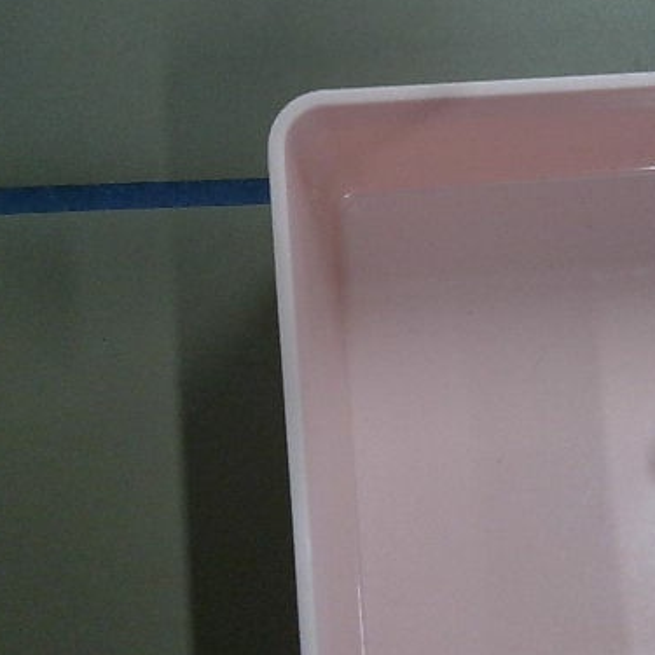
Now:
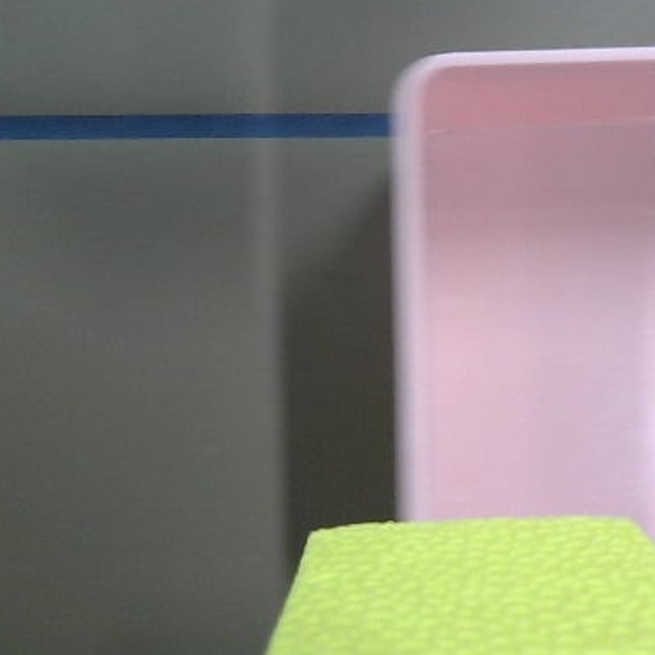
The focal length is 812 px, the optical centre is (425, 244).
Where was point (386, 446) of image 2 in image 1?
hidden
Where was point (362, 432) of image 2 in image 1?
[275, 552]
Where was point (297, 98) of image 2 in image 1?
[193, 164]
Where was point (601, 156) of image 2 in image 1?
[540, 216]
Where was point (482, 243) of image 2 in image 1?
[410, 320]
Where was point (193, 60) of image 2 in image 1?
[73, 125]
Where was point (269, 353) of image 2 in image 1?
[162, 461]
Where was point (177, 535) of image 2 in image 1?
out of view
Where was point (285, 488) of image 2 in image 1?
[183, 627]
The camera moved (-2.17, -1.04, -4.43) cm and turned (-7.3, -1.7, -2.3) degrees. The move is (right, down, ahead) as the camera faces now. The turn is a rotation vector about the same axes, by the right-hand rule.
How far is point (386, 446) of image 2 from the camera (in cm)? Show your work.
Same point in image 1: hidden, so can't triangulate
Depth by eye ≈ 35.0 cm
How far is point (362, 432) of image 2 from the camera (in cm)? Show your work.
Same point in image 1: (275, 552)
Lens distortion: small
Corrected for the turn = (275, 552) rotated by (7.3, 1.7, 2.3) degrees = (295, 432)
Shift in x = 295 - 362 = -67 px
Pixels from centre = 295 - 425 = -130 px
Depth = (focal length · move right - pixels from centre · move ahead) / shift = (812 · (-2.17) - (-130) · (-4.43)) / (-67) = (-1762.04 - 575.9) / (-67) = -2337.94 / (-67) = 34.9 cm
